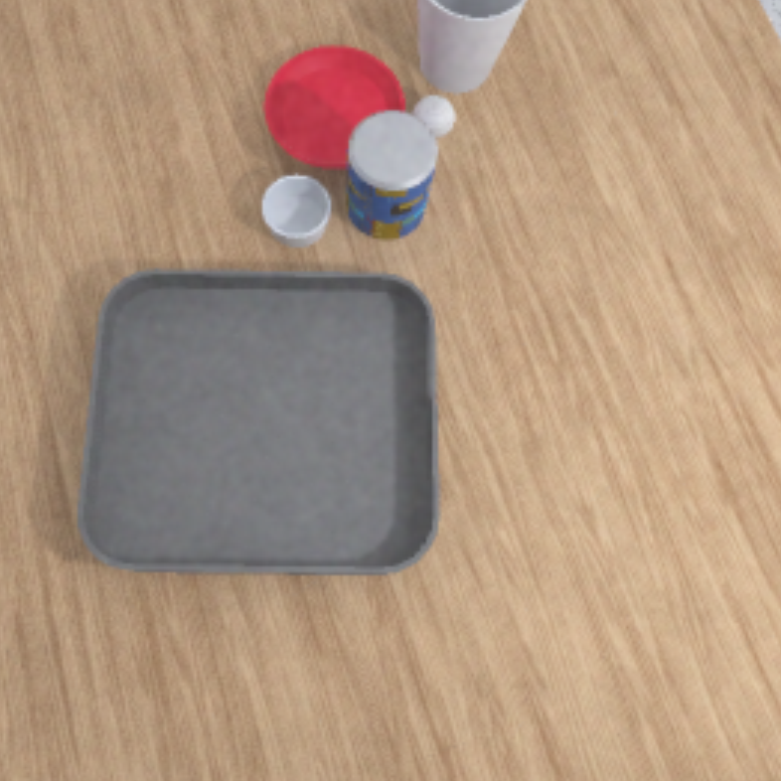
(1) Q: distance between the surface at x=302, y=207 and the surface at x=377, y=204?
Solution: roughly 10 cm
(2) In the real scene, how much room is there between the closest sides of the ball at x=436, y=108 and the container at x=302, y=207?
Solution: roughly 11 cm
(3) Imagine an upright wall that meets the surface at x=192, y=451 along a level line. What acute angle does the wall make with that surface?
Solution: roughly 90°
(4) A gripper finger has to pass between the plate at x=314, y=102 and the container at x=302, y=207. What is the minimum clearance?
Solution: roughly 2 cm
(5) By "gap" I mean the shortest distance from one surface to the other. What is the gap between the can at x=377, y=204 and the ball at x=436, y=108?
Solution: roughly 4 cm
